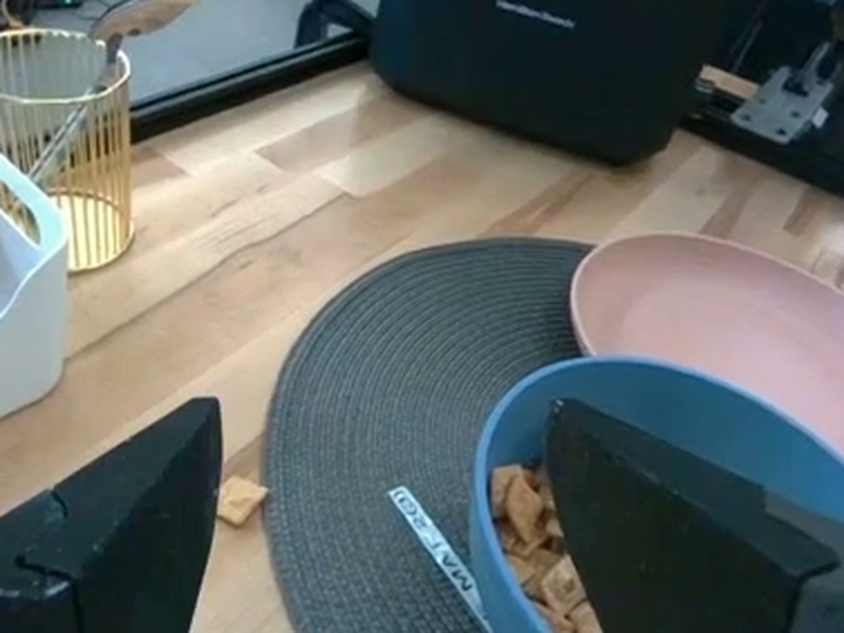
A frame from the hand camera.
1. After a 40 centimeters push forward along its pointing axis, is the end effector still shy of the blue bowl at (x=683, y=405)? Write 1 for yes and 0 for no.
0
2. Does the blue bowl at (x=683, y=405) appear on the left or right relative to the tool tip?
With the gripper as reference, the blue bowl at (x=683, y=405) sits to the right.
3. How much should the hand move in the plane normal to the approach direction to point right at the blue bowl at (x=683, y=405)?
To line the gripper up with the blue bowl at (x=683, y=405) in its own frame, it should move 13.5 centimeters to the right and 8.2 centimeters down.
